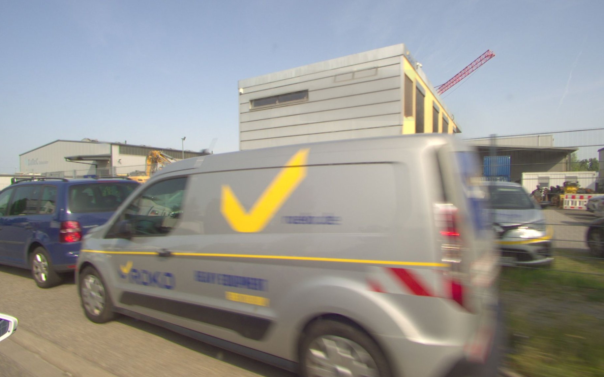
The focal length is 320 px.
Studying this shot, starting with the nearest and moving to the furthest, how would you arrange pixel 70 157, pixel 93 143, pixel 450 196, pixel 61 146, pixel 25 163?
pixel 450 196, pixel 70 157, pixel 93 143, pixel 61 146, pixel 25 163

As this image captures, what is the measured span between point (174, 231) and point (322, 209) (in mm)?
1505

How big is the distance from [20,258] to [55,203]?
135 centimetres

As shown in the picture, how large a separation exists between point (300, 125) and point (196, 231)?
15617 mm

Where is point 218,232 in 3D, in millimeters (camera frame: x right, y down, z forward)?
(-659, 338, 2559)

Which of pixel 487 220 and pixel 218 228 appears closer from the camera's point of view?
pixel 487 220

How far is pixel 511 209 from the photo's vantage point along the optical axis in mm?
5591

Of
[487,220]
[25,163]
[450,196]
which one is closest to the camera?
[450,196]

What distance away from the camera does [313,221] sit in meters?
2.13

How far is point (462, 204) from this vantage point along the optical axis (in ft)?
5.76

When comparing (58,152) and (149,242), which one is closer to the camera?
(149,242)

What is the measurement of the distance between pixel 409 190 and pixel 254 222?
1138 mm

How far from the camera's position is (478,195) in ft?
6.40

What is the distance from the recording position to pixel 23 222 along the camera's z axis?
517 cm

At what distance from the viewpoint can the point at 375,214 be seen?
77.1 inches

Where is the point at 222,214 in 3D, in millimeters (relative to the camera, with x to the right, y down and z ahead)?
(-628, 197, 2567)

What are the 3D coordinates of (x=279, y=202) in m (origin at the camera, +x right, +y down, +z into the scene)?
(-0.16, 0.10, 2.29)

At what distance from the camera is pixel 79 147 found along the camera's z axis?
5359 cm

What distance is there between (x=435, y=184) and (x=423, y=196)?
0.28ft

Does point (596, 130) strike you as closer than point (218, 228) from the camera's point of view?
No

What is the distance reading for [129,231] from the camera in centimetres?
310

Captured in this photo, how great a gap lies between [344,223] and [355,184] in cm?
24

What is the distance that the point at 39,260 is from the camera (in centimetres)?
491
